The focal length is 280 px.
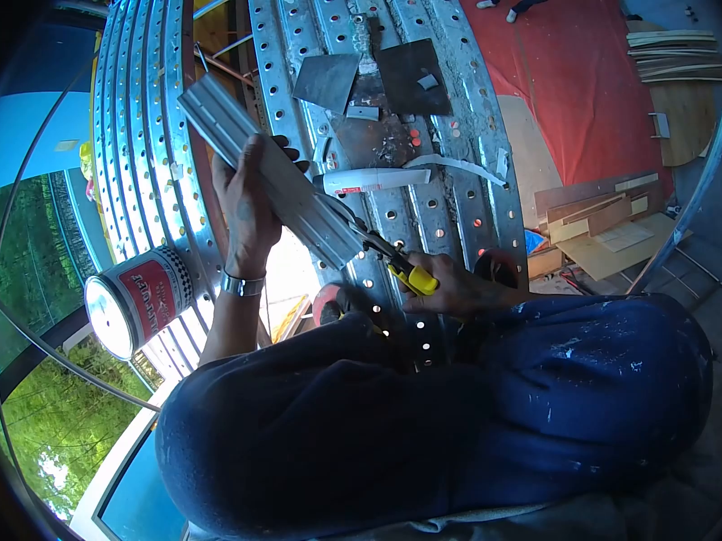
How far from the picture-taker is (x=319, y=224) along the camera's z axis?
288 millimetres

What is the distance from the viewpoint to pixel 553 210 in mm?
2685

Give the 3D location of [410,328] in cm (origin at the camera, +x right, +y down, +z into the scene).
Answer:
(9.1, 10.9, 50.1)

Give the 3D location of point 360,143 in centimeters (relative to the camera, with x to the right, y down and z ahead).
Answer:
(-0.4, -20.0, 40.7)

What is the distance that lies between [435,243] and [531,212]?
9.863 feet

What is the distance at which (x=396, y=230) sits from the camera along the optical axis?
1.466 ft

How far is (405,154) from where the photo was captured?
40.5 centimetres

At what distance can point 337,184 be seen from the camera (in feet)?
1.310

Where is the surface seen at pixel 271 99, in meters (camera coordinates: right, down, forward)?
(-0.162, -0.293, 0.398)

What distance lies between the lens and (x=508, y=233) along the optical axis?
43.7 cm

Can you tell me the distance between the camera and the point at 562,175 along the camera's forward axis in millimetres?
2555

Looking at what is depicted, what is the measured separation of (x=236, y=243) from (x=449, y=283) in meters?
0.233

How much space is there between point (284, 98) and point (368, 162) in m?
0.193

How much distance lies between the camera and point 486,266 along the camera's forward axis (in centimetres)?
43.3

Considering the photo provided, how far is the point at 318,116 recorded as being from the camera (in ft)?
1.313

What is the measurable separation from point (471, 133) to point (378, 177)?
0.578ft
